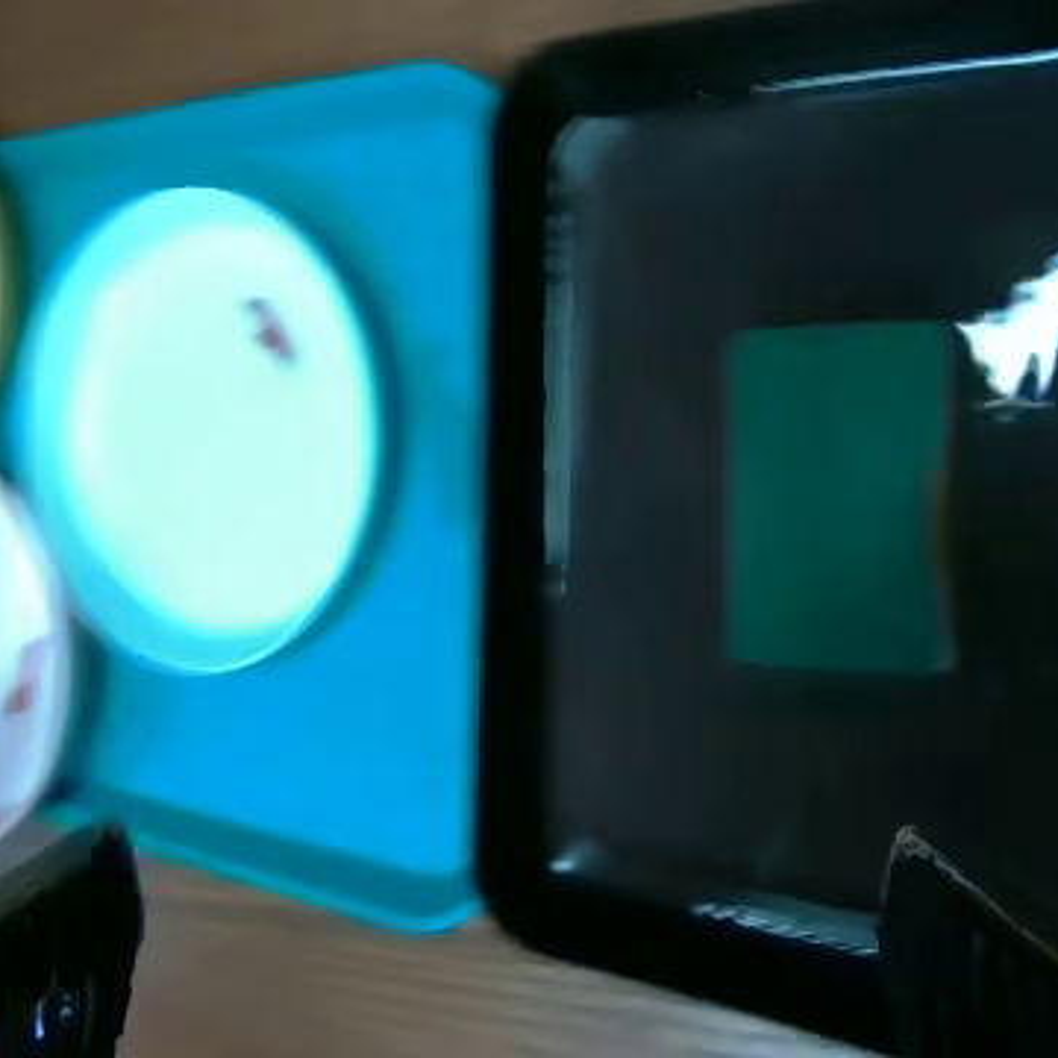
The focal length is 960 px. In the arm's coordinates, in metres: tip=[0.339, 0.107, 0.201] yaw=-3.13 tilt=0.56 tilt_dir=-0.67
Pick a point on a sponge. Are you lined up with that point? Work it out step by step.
Sponge: pixel (839, 504)
Going straight down, the gripper lands at: (807, 602)
Error right in the picture ~ 0.007 m
Error up in the picture ~ 0.027 m
Picture right, in the arm's axes = (cos(yaw), sin(yaw)) = (cos(-3.13), sin(-3.13)) = (-1.000, -0.012)
Picture up, in the arm's axes = (-sin(yaw), cos(yaw)) = (0.012, -1.000)
Move = error right * picture right + error up * picture up = 0.007 * (-1.000, -0.012) + 0.027 * (0.012, -1.000) = (-0.007, -0.027) m
Goal = tip + move = (0.339, 0.107) + (-0.007, -0.027) = (0.332, 0.080) m
Distance to move = sqrt((-0.007)**2 + (-0.027)**2) = 0.028 m
Lined up (within 0.02 m)? 0.028 >= 0.02, so no
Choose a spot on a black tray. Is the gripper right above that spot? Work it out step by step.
Black tray: pixel (530, 442)
Going straight down, the gripper lands at: (807, 602)
Error right in the picture ~ -0.091 m
Error up in the picture ~ 0.043 m
Picture right, in the arm's axes = (cos(yaw), sin(yaw)) = (cos(-3.13), sin(-3.13)) = (-1.000, -0.012)
Picture up, in the arm's axes = (-sin(yaw), cos(yaw)) = (0.012, -1.000)
Move = error right * picture right + error up * picture up = -0.091 * (-1.000, -0.012) + 0.043 * (0.012, -1.000) = (0.092, -0.042) m
Goal = tip + move = (0.339, 0.107) + (0.092, -0.042) = (0.431, 0.065) m
Distance to move = sqrt(0.092**2 + (-0.042)**2) = 0.101 m
Lined up (within 0.02 m)? 0.101 >= 0.02, so no
